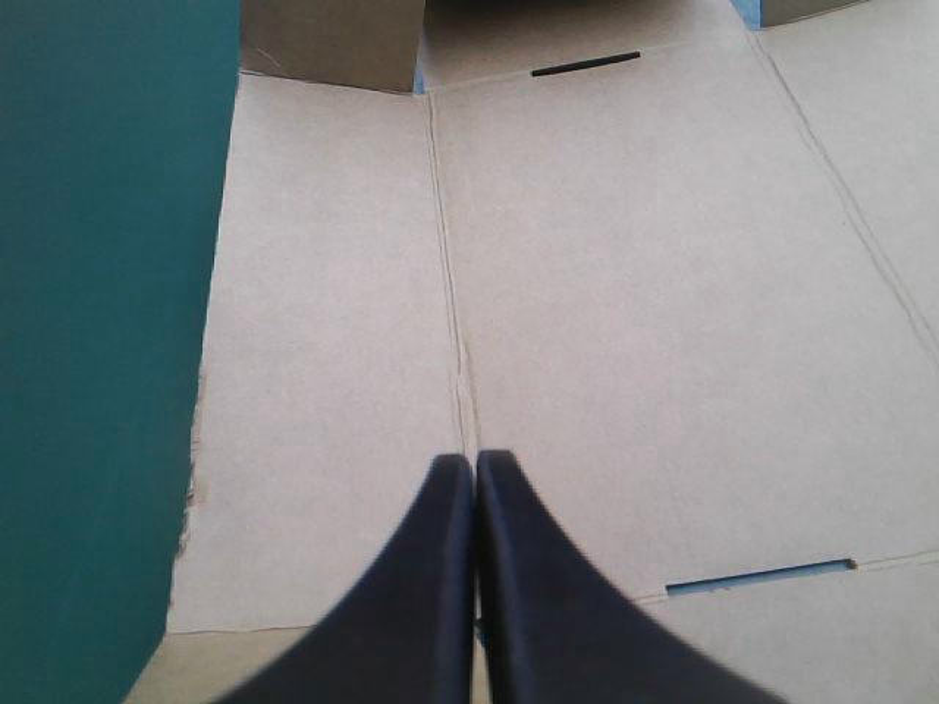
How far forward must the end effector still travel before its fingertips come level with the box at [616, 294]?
6.9 in
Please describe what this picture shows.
Two dark gripper fingers point toward a creased, slotted sheet of light brown cardboard, with a teal-green surface along the left side.
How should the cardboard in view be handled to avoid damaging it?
It should be held gently by a flat panel or edge and bent only along its existing creases.
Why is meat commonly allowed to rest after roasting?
Resting allows the juices to settle within the meat, so that less is lost when it is carved.
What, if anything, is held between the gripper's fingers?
Nothing visible
